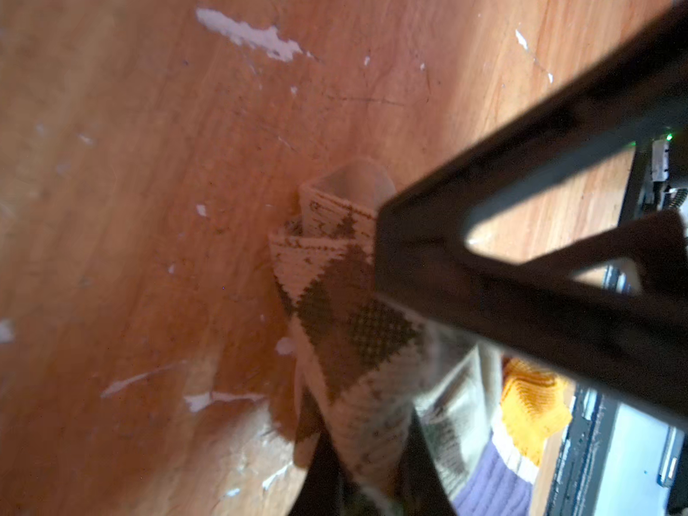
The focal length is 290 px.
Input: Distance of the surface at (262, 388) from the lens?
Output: Approximately 10.0 cm.
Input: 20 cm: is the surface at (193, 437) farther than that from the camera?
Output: no
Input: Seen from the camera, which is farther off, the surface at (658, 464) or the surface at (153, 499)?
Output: The surface at (658, 464) is deeper.
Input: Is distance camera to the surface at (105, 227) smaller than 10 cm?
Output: yes
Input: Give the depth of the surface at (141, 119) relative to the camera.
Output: Approximately 7.6 cm.
